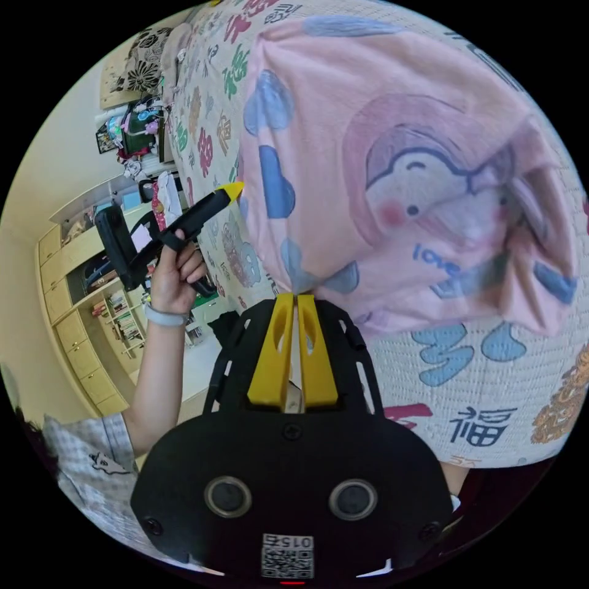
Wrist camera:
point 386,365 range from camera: 155 millimetres.
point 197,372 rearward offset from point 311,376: 2150 millimetres.
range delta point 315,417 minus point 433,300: -29 millimetres.
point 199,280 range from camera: 248 millimetres.
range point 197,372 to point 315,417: 2853 millimetres.
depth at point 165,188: 801 millimetres.
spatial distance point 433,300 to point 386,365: 103 millimetres.
